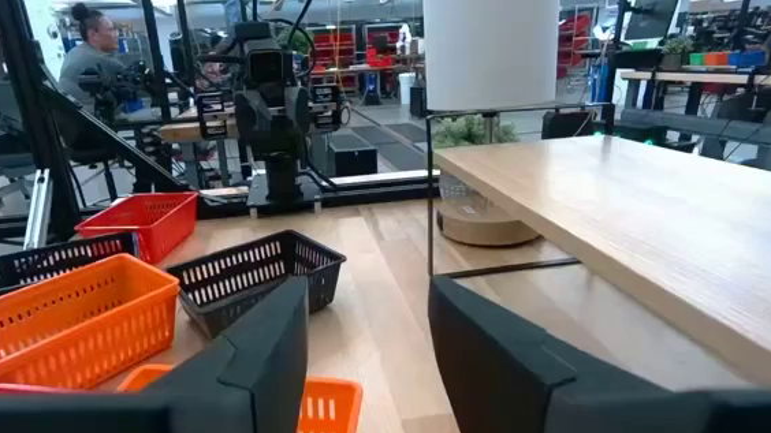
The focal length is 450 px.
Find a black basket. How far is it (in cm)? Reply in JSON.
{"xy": [228, 279], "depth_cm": 48.3}
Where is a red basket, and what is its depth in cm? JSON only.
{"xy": [161, 230], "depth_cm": 58.9}
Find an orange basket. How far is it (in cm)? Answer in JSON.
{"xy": [100, 332], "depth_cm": 35.2}
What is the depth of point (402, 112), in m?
4.806
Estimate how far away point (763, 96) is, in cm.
209.1
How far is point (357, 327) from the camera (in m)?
0.414
